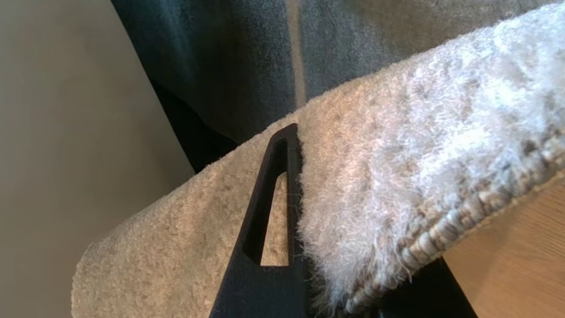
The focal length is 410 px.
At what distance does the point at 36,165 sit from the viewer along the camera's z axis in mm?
237

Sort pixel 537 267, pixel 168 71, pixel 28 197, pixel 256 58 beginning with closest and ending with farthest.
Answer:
pixel 28 197, pixel 537 267, pixel 256 58, pixel 168 71

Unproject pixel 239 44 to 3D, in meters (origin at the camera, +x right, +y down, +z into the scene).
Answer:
(-0.044, -0.119, 0.427)

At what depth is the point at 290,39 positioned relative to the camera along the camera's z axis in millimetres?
361

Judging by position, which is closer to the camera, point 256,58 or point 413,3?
point 413,3

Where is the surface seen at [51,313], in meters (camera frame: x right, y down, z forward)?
(-0.154, 0.103, 0.275)

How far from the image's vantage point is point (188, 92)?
0.589 m

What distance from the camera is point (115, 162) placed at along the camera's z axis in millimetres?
279

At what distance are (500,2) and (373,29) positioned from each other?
3.43 inches

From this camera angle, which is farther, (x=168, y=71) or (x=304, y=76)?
(x=168, y=71)

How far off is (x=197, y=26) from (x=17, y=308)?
12.83 inches

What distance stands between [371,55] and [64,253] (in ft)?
0.826

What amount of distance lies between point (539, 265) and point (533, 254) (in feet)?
0.037

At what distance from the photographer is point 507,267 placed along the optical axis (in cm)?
35.1

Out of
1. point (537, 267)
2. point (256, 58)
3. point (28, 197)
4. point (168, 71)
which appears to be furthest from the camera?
point (168, 71)

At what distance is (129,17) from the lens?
57.3cm

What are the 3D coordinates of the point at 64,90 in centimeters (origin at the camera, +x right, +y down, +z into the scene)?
(-12.5, -3.9, 23.6)

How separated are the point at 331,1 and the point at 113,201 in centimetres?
21.2

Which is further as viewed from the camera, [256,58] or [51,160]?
[256,58]

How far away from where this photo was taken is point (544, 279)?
327 millimetres

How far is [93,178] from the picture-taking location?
0.882 ft

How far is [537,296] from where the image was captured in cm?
34.5

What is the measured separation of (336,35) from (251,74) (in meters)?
0.149
